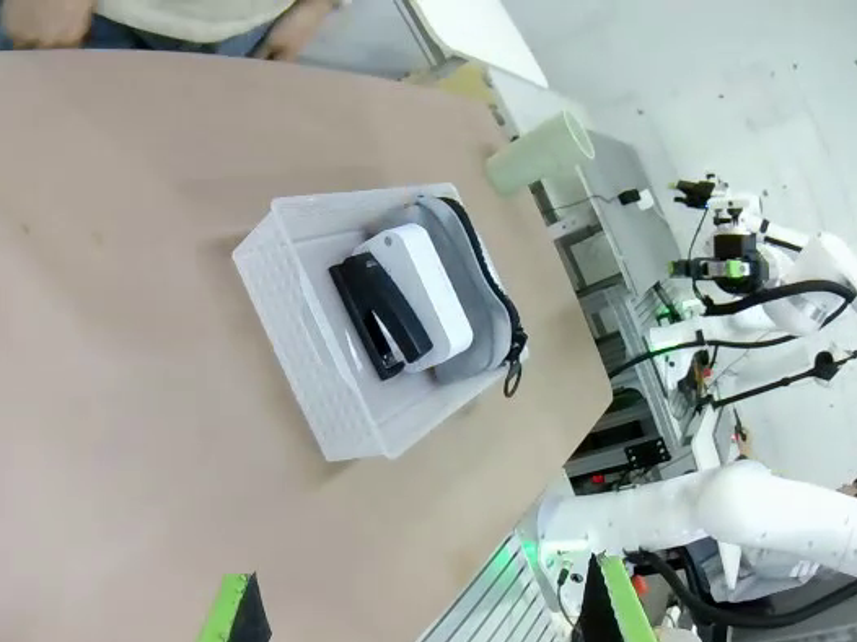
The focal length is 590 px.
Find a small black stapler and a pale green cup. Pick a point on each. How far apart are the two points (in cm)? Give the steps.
Small black stapler: at (375, 313), depth ≈ 53.6 cm
Pale green cup: at (543, 150), depth ≈ 81.4 cm
Difference in the image plane ≈ 38.9 cm
Depth difference = 81.4 - 53.6 = 27.8 cm
Straight-line distance = √(difference in the image plane² + depth difference²) = √(38.9² + 27.8²) = 47.8 cm
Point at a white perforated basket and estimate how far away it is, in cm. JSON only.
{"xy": [297, 285], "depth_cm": 42.9}
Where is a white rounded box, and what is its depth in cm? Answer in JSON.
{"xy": [421, 290], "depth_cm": 53.7}
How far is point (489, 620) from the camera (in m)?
0.829
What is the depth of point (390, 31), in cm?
154.0
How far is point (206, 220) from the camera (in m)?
0.460
